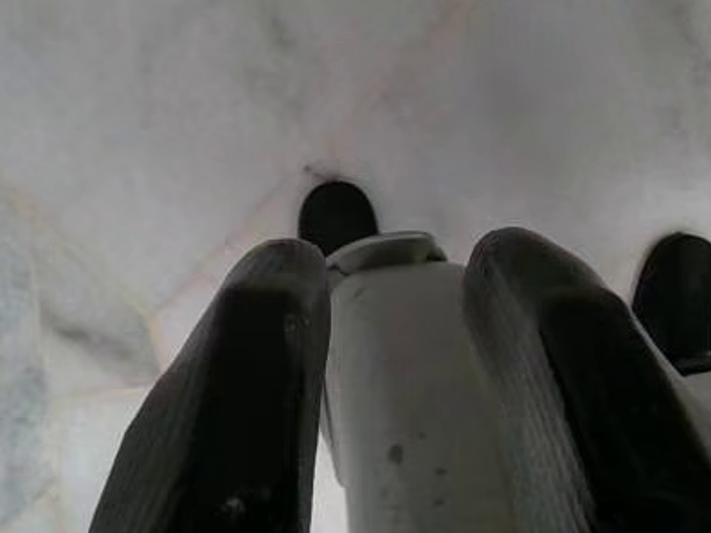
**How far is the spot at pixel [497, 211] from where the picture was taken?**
It's roughly 65.3 centimetres from the lens.

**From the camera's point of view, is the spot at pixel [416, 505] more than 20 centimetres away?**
No

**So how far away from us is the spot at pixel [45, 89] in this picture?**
About 63.0 centimetres from the camera.

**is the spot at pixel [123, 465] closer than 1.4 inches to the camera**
No

